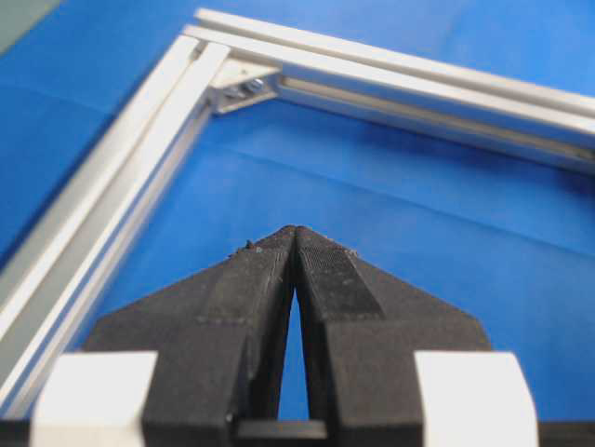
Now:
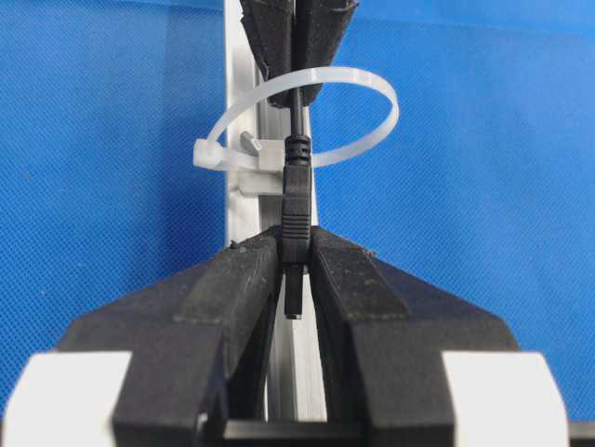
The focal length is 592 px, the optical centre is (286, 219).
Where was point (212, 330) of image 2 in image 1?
on the gripper
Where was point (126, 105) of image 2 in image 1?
[570, 349]
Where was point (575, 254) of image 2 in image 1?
out of view
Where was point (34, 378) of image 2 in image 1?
on the gripper
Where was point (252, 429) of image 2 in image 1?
on the gripper
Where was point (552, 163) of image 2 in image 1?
out of view
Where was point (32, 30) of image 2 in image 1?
[481, 255]
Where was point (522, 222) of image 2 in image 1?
out of view
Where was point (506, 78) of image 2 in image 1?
out of view
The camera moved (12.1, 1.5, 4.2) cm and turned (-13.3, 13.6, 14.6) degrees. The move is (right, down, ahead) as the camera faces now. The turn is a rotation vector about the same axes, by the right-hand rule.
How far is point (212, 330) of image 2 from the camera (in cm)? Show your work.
In image 1: it moves with the camera, so can't triangulate
Depth ~ 7.3 cm
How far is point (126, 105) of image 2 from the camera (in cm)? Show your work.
In image 1: (570, 349)
Lens distortion: small
With the camera's turn undone = (570, 349) rotated by (13.3, -13.6, -14.6) degrees = (415, 154)
Disparity in x = 415 - 126 = 289 px
Pixels from centre = 415 - 286 = 129 px
Depth = (focal length * move right - pixels from centre * move ahead) / disparity = (592 * 12.1 - 129 * 4.2) / 289 = (7163.2 - 541.8) / 289 = 6621.4 / 289 = 22.9 cm
